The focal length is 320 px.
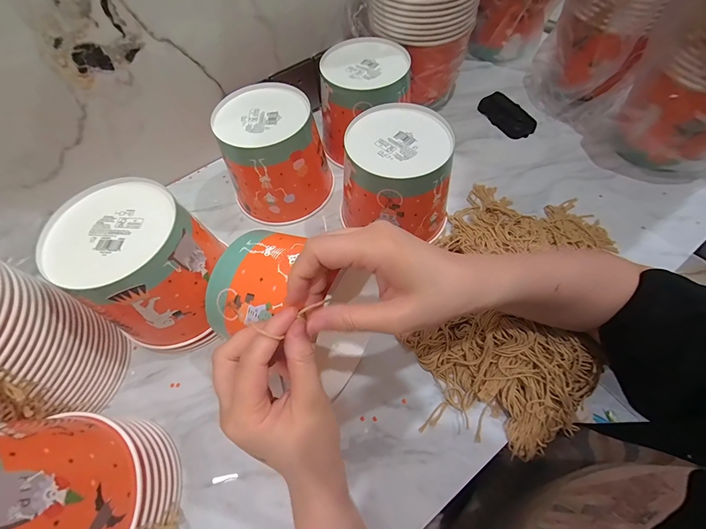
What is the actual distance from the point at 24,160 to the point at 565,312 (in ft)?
2.166

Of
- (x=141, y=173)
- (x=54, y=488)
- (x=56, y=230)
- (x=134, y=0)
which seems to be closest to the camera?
(x=54, y=488)

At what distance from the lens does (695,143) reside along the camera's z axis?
44.4 cm

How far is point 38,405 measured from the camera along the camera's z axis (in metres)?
0.303

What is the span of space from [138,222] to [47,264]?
0.083 metres

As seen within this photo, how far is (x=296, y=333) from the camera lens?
0.750 ft

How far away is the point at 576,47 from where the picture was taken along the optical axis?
1.719 ft

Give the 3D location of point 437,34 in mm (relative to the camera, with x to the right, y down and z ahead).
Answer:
(124, -337, 472)

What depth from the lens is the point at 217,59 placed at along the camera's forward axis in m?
0.469

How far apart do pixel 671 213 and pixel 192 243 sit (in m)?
0.647

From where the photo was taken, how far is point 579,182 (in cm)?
50.7

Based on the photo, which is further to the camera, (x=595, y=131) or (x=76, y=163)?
(x=595, y=131)

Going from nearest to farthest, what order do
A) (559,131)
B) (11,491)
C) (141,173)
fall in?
(11,491)
(141,173)
(559,131)

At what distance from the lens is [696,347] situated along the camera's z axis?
0.858 feet

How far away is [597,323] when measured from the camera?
12.33 inches

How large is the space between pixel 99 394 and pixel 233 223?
0.896ft

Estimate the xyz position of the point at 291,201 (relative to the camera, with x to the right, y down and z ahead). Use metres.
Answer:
(-0.089, -0.091, 0.468)

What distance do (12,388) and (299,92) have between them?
1.430 feet

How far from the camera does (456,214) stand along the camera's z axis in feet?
1.597

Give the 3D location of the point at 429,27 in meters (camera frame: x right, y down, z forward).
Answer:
(0.110, -0.341, 0.465)

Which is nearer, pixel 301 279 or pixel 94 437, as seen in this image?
pixel 301 279

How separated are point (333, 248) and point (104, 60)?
418 millimetres

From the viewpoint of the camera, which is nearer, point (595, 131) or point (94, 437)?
point (94, 437)
